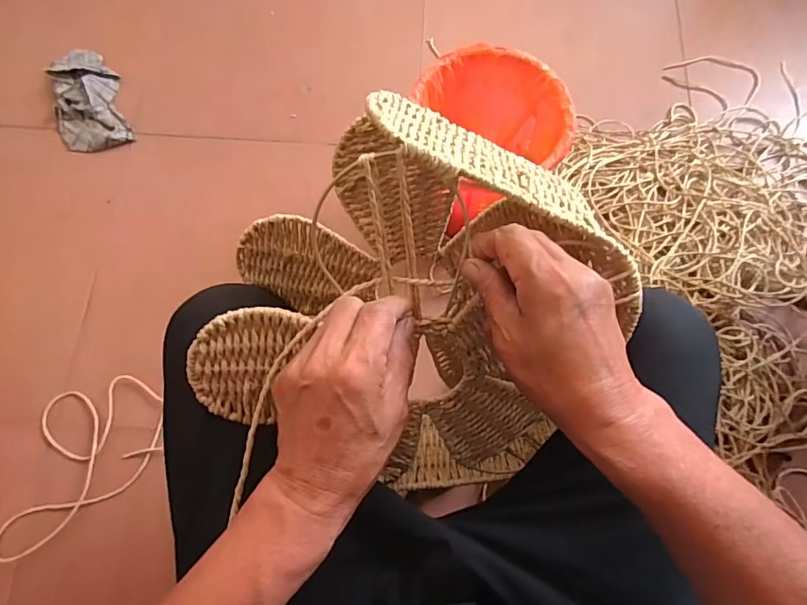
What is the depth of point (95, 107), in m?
1.022
